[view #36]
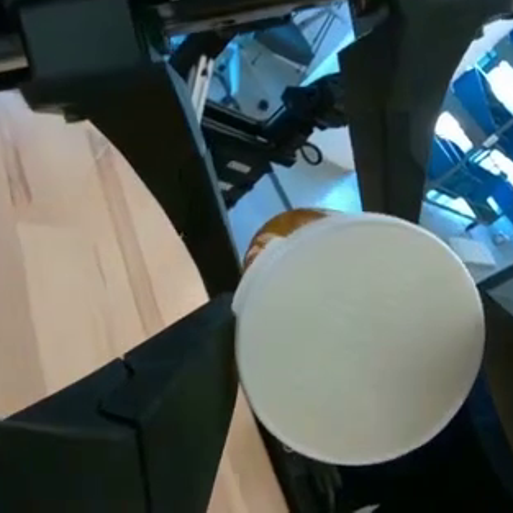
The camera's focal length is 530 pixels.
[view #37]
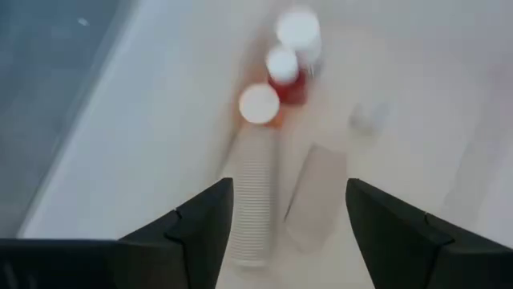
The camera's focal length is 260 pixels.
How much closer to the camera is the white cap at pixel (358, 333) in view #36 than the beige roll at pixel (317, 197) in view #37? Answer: 22.9 centimeters.
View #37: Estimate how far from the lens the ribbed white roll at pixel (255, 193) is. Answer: Roughly 31.0 centimeters.
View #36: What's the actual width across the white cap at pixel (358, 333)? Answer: Roughly 4.4 centimeters.
